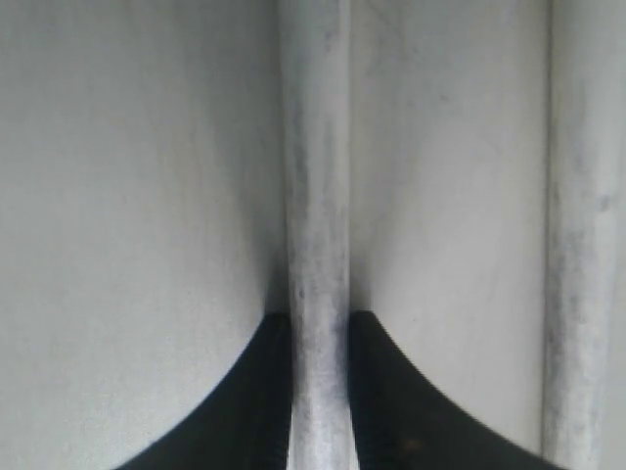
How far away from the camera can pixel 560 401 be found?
13.4 cm

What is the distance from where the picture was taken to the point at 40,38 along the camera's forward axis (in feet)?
0.321

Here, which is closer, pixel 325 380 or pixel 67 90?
pixel 67 90

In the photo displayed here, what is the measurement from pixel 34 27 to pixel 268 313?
0.078 m

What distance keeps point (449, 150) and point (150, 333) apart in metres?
0.085

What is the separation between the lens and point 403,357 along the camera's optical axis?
0.093m

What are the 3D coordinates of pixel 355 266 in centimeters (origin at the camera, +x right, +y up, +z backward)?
(1.1, -1.3, -11.9)

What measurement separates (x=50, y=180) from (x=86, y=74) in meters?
0.024

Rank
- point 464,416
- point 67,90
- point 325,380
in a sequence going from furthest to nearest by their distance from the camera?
point 325,380 → point 67,90 → point 464,416

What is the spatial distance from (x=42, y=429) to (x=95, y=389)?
1.8 centimetres

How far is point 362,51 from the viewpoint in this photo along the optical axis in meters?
0.104

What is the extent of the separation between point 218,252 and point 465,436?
68 millimetres

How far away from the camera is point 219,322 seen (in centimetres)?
12.0

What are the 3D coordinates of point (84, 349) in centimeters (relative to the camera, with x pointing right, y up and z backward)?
(-5.5, -3.2, -11.9)

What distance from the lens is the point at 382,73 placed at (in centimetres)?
10.6

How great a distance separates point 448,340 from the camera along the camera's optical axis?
128 mm

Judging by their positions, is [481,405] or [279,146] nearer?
[279,146]

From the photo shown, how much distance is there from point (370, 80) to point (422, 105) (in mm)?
13

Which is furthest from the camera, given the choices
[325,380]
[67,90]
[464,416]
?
[325,380]

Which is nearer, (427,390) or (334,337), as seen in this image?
(427,390)

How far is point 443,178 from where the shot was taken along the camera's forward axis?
115 millimetres

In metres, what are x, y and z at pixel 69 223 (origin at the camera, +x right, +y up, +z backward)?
(-0.054, -0.002, -0.109)

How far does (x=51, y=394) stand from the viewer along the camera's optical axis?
121 mm
